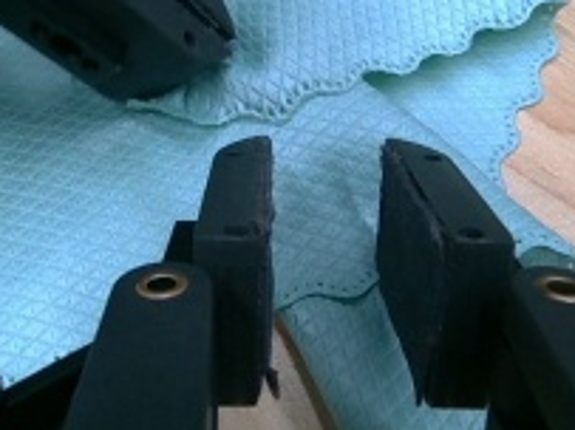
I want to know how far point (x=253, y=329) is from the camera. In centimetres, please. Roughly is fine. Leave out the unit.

7

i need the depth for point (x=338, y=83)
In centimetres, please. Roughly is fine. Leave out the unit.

11

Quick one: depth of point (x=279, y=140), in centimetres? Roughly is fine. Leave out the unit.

11

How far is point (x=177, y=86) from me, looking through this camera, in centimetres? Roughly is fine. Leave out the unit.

11

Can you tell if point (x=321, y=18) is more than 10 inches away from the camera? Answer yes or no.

No

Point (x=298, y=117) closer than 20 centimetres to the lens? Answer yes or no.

Yes

